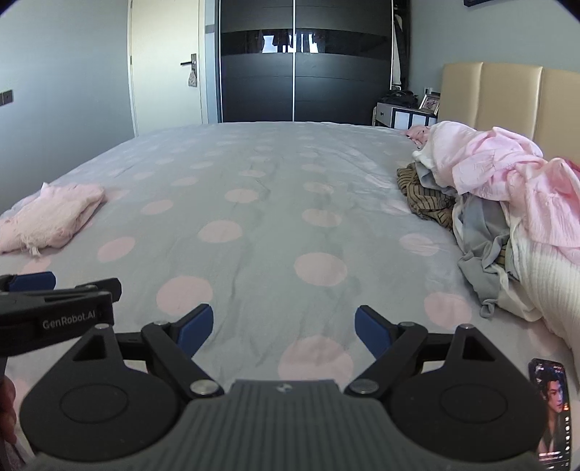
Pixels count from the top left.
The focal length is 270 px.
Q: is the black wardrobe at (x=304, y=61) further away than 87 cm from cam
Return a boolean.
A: True
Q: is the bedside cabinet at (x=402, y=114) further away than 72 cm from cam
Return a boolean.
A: True
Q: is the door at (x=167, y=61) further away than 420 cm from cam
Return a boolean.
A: False
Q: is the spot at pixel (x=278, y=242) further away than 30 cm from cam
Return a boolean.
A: True
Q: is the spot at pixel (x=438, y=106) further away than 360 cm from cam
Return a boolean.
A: False
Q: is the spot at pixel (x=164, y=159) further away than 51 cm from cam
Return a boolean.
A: True
